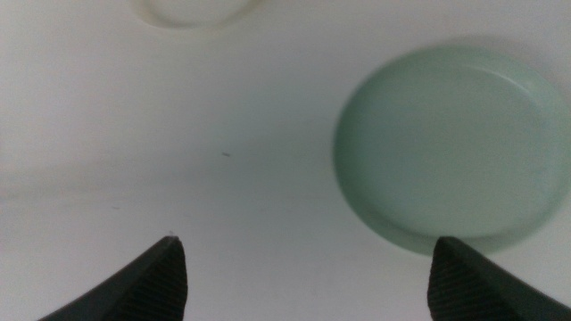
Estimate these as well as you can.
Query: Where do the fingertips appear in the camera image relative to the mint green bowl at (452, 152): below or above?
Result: below
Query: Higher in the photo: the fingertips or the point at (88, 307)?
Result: the fingertips
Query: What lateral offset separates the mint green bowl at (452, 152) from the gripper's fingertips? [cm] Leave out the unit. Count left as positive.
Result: -13.2
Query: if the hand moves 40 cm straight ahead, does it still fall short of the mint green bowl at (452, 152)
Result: no
